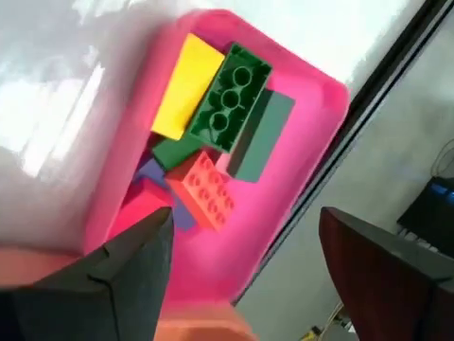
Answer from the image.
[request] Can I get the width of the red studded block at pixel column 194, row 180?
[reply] 35 mm
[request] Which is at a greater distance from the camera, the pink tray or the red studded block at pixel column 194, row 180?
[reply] the pink tray
